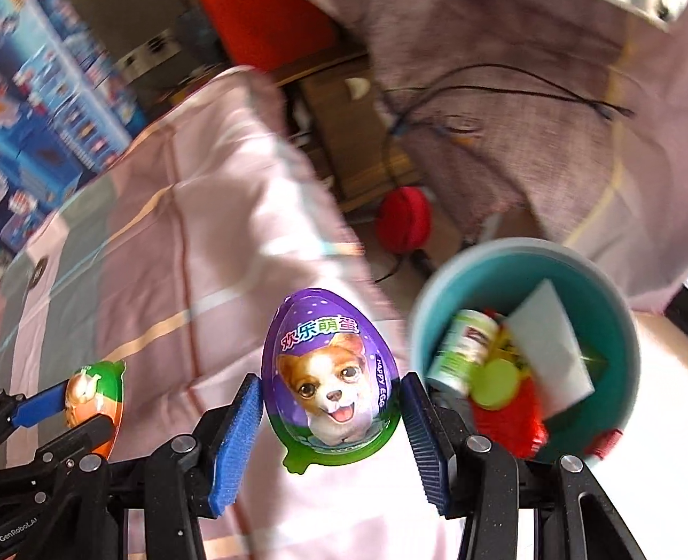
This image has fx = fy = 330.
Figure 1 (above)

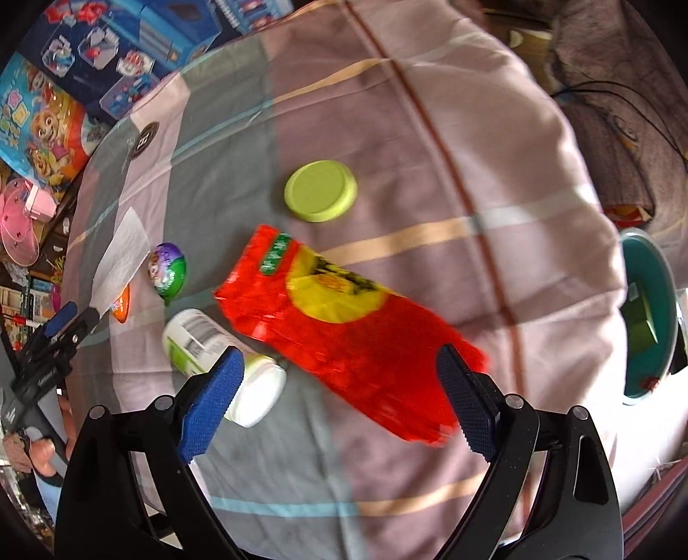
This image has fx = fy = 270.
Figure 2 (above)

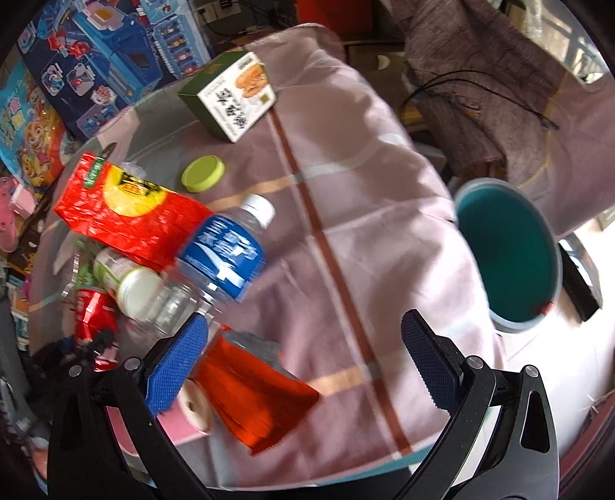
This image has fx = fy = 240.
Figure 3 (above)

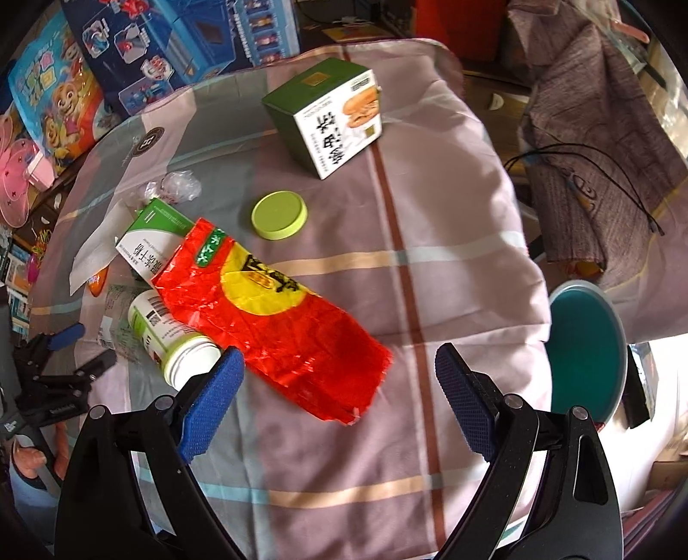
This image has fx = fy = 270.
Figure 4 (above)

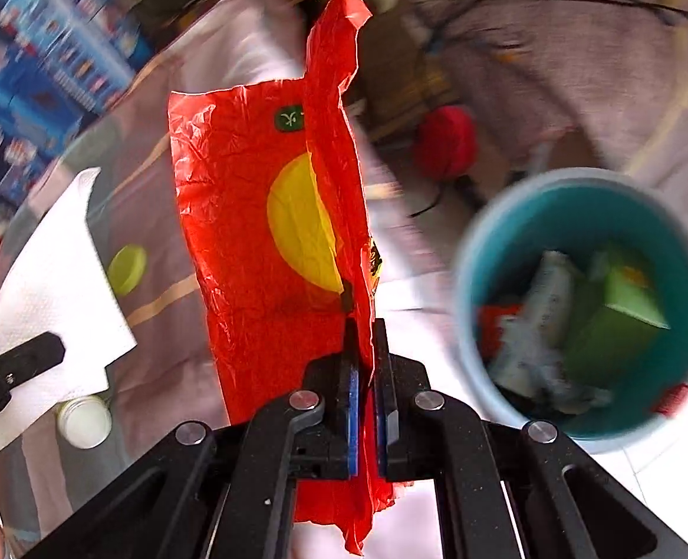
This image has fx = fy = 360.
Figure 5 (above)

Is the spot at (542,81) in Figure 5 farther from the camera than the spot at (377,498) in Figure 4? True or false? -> True
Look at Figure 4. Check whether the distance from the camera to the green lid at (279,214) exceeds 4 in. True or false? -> True
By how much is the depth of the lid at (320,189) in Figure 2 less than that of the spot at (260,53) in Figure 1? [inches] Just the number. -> 11.6
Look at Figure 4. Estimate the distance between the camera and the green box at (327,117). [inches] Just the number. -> 8.3
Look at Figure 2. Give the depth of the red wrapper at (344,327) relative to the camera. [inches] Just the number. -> 7.1
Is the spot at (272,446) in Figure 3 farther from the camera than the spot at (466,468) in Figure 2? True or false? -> False
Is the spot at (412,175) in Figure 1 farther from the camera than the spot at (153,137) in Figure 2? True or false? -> True
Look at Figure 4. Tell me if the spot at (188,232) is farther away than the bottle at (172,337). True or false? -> True
